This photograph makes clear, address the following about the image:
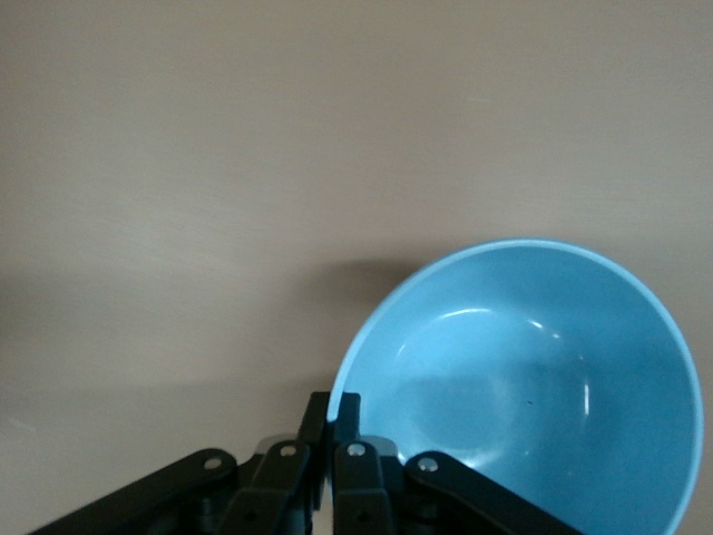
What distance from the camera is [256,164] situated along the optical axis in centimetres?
21.0

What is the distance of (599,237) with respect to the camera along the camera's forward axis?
0.222 m

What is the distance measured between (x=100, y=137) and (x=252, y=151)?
0.072 meters

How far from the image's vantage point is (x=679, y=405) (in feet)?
0.505

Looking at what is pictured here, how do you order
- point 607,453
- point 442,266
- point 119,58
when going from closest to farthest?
point 442,266 → point 607,453 → point 119,58

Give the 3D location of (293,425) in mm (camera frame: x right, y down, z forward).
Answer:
(-33, 77, 216)

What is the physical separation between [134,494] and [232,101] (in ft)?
0.564

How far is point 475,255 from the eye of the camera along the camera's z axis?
15.6cm

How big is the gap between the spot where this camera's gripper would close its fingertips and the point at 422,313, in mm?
59

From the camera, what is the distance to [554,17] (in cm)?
21.5

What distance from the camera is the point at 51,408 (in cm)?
20.9

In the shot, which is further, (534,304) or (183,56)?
(183,56)

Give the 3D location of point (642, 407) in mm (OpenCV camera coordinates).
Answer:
(108, 52, 164)

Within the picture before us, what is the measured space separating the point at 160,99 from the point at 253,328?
0.119 meters

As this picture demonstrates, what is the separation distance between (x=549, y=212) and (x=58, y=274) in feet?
0.803

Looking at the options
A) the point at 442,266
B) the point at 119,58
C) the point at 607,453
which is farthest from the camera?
the point at 119,58

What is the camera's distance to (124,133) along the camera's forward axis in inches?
8.08

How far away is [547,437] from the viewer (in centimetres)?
18.5

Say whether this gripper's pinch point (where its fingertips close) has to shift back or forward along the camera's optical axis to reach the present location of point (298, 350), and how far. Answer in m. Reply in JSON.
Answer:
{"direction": "forward", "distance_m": 0.050}

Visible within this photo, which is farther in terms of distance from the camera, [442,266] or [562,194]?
[562,194]

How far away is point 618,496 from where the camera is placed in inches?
6.36

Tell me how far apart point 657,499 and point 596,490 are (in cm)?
2.1

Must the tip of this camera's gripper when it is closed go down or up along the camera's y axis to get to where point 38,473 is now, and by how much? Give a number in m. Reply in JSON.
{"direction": "down", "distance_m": 0.036}

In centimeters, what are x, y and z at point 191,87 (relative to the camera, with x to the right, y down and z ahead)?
(-8.1, -8.9, 20.6)

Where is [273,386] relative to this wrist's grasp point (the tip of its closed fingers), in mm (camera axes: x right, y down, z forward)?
(-33, -6, 50)

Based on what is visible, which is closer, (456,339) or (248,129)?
(456,339)

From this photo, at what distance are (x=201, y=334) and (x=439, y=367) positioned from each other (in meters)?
0.116
